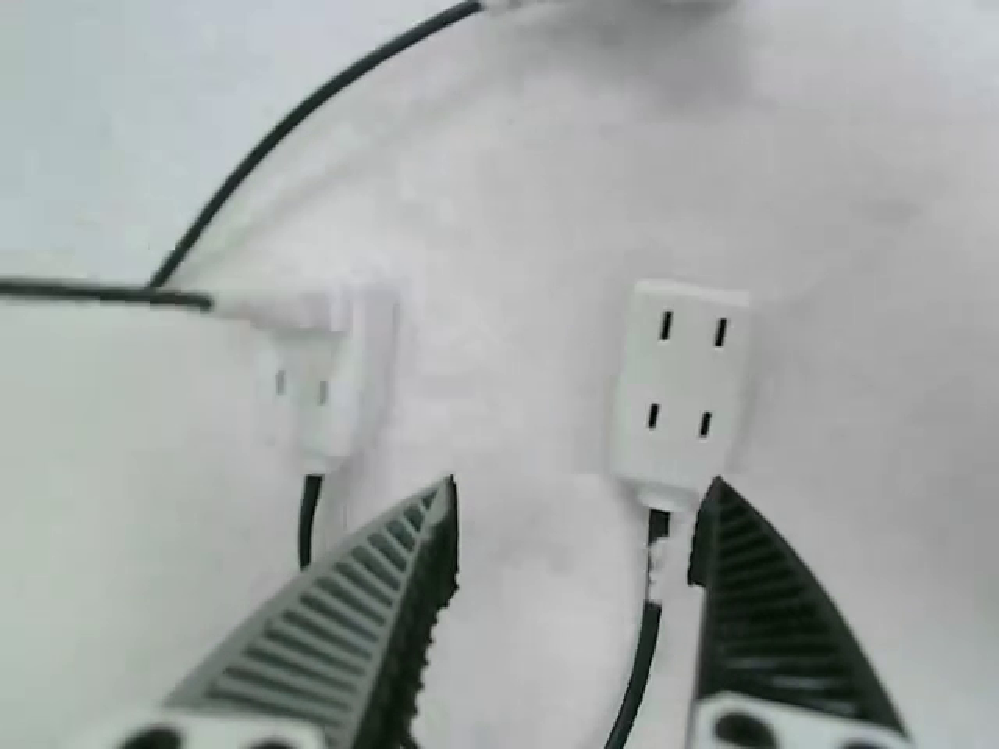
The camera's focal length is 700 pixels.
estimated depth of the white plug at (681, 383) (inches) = 7.2
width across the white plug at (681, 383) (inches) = 1.2
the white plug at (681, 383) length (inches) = 2.3
